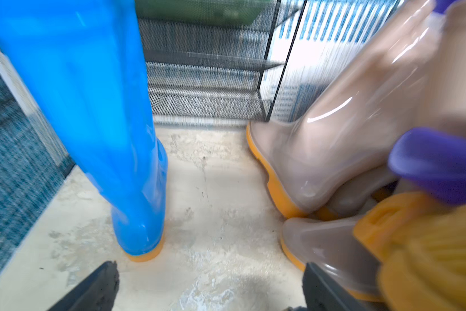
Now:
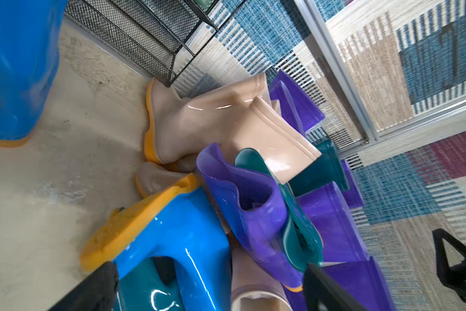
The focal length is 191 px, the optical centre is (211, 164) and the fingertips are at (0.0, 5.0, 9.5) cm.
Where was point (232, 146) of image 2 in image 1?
[448, 120]
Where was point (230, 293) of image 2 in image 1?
out of view
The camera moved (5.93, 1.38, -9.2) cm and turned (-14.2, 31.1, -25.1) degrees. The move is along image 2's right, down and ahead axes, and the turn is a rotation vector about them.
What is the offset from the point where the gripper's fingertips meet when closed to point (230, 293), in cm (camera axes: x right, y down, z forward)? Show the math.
Same point in image 1: out of view, so can't triangulate
Depth by eye: about 29.8 cm
Right of the camera: about 3.0 cm
Down from the camera: about 18.9 cm
Offset = (right, down, depth) - fingertips = (3.0, 18.9, 29.8) - (0.0, 5.0, 9.5) = (3.0, 13.9, 20.3) cm
If I closed now, would that point be between the fingertips? no
